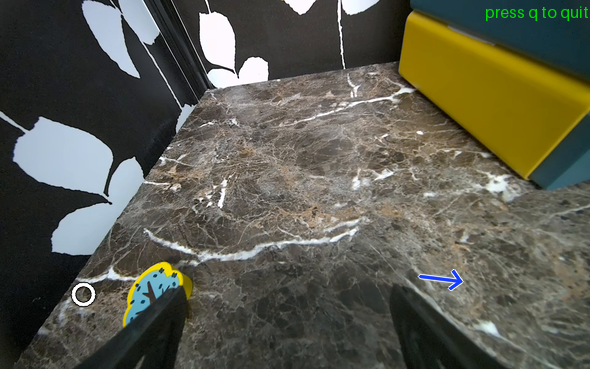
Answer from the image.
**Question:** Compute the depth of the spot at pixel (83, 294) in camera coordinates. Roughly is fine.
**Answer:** approximately 193 millimeters

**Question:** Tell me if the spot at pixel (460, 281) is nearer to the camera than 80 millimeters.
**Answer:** no

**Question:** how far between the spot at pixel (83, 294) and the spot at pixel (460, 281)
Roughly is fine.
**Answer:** approximately 316 millimeters

